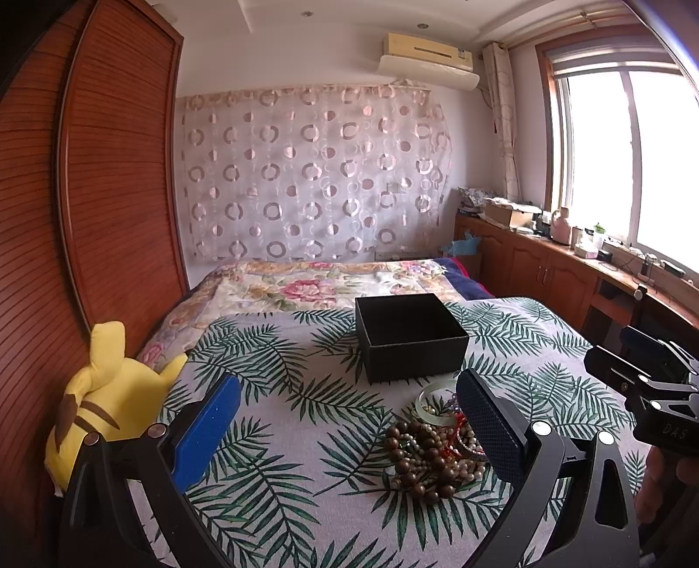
Prompt: Find the distance between the spot at <317, 78> and the camera. (in metres)
Response: 1.6

Prompt: Nearer to camera: the spot at <467, 158>, or the spot at <266, 82>?
Response: spot at <266, 82>

Prompt: Less than 0.2 m between the lens and the spot at <392, 309>?
Response: nope

Prompt: How far is the spot at <392, 309> from the spot at <172, 335>? (in metres)
Response: 0.8

